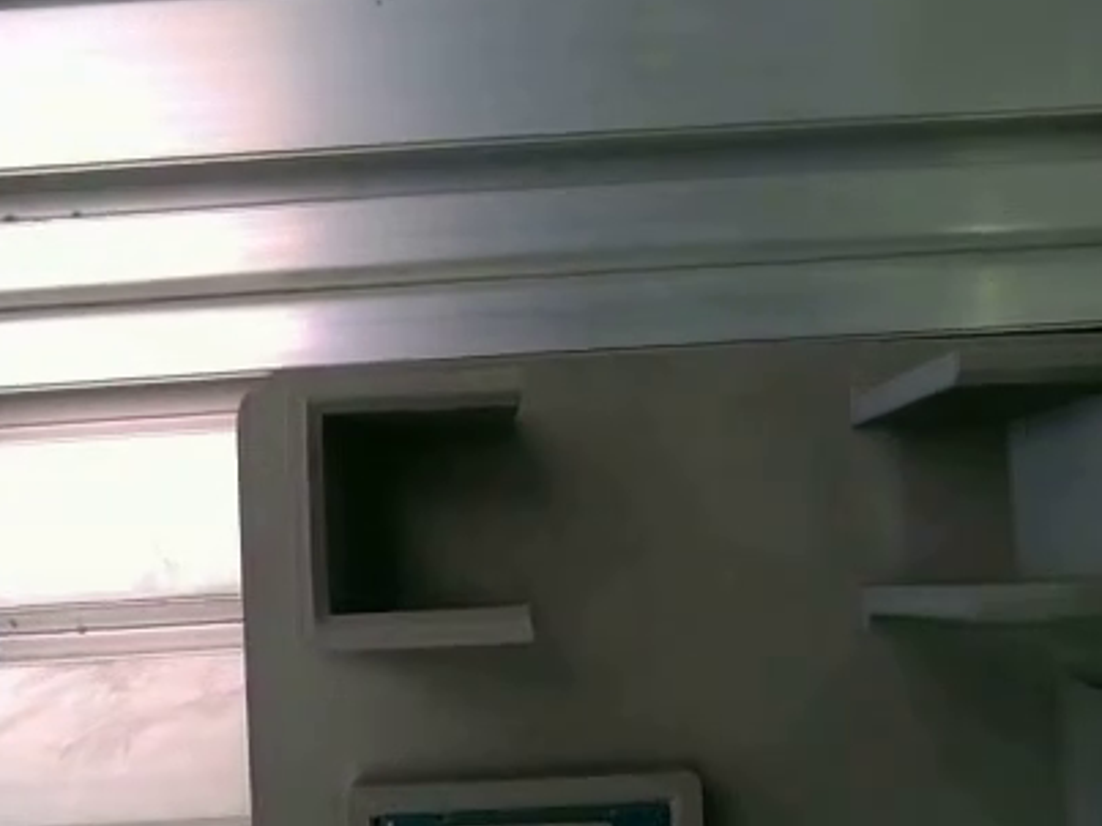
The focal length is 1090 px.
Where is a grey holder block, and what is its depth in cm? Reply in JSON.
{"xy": [1048, 499], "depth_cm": 17.7}
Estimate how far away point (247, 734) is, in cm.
18.8
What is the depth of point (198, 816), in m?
0.194
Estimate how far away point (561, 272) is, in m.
0.198
